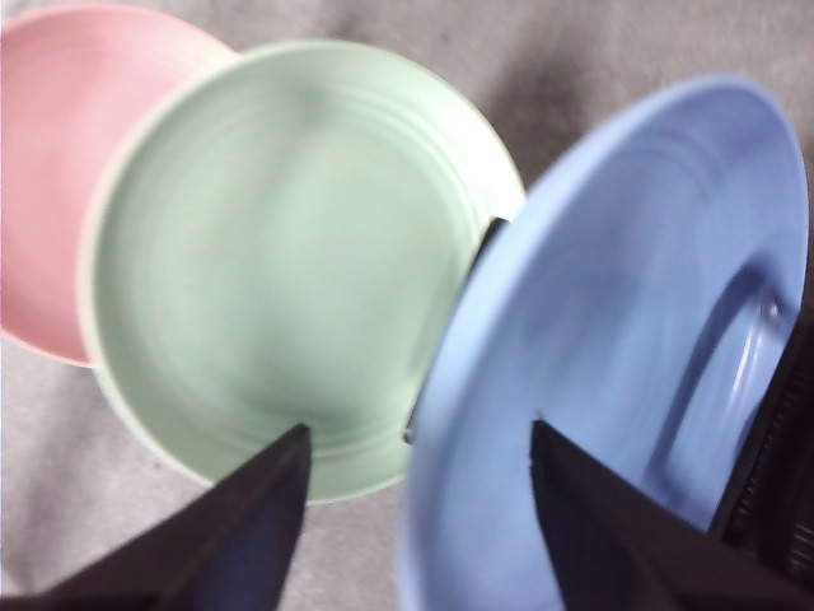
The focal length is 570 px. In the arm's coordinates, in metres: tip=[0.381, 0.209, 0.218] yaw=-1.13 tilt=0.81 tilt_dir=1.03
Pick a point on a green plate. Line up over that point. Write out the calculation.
Green plate: at (286, 225)
Going straight down, the gripper lands at: (605, 457)
Error right in the picture: about -0.115 m
Error up in the picture: about 0.103 m
Picture right, in the arm's axes = (cos(yaw), sin(yaw)) = (cos(-1.13), sin(-1.13)) = (0.427, -0.904)
Picture up, in the arm's axes = (-sin(yaw), cos(yaw)) = (0.904, 0.427)
Move = error right * picture right + error up * picture up = -0.115 * (0.427, -0.904) + 0.103 * (0.904, 0.427) = (0.044, 0.148) m
Goal = tip + move = (0.381, 0.209) + (0.044, 0.148) = (0.425, 0.357) m
Length of the move = sqrt(0.044^2 + 0.148^2) = 0.154 m
Lined up before moving (within 0.02 m)? 0.154 >= 0.02, so no
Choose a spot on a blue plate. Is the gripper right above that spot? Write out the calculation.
Blue plate: at (626, 315)
Going straight down, the gripper lands at: (605, 457)
Error right in the picture: about 0.032 m
Error up in the picture: about 0.041 m
Picture right, in the arm's axes = (cos(yaw), sin(yaw)) = (cos(-1.13), sin(-1.13)) = (0.427, -0.904)
Picture up, in the arm's axes = (-sin(yaw), cos(yaw)) = (0.904, 0.427)
Move = error right * picture right + error up * picture up = 0.032 * (0.427, -0.904) + 0.041 * (0.904, 0.427) = (0.051, -0.011) m
Goal = tip + move = (0.381, 0.209) + (0.051, -0.011) = (0.432, 0.198) m
Length of the move = sqrt(0.051^2 + (-0.011)^2) = 0.052 m
Lined up (within 0.02 m)? 0.052 >= 0.02, so no
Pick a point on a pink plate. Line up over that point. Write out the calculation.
Pink plate: at (89, 69)
Going straight down, the gripper lands at: (605, 457)
Error right in the picture: about -0.235 m
Error up in the picture: about 0.207 m
Picture right, in the arm's axes = (cos(yaw), sin(yaw)) = (cos(-1.13), sin(-1.13)) = (0.427, -0.904)
Picture up, in the arm's axes = (-sin(yaw), cos(yaw)) = (0.904, 0.427)
Move = error right * picture right + error up * picture up = -0.235 * (0.427, -0.904) + 0.207 * (0.904, 0.427) = (0.087, 0.301) m
Goal = tip + move = (0.381, 0.209) + (0.087, 0.301) = (0.468, 0.510) m
Length of the move = sqrt(0.087^2 + 0.301^2) = 0.313 m
Lined up before moving (within 0.02 m)? 0.313 >= 0.02, so no
